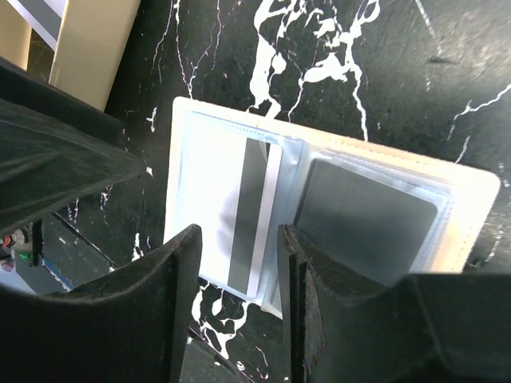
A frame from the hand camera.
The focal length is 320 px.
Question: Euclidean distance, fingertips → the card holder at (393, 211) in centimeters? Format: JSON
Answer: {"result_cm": 6.8}

